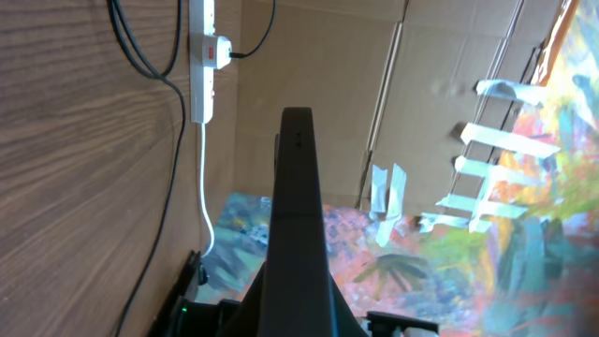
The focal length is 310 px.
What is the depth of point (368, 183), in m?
1.048
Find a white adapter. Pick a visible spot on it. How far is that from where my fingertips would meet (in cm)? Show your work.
Where the fingertips would meet: at (297, 276), depth ≈ 9.5 cm
White adapter: at (209, 46), depth ≈ 47.6 cm
Forward = object depth - fingertip depth = 47.6 - 9.5 = 38.1 cm
Right of the fingertips ≈ -14.2 cm
Down from the fingertips ≈ -22.6 cm
Distance = √(forward² + right² + down²) = √(38.1² + (-14.2)² + (-22.6)²) = 46.5 cm
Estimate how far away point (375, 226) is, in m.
1.120
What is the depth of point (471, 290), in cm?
124.3
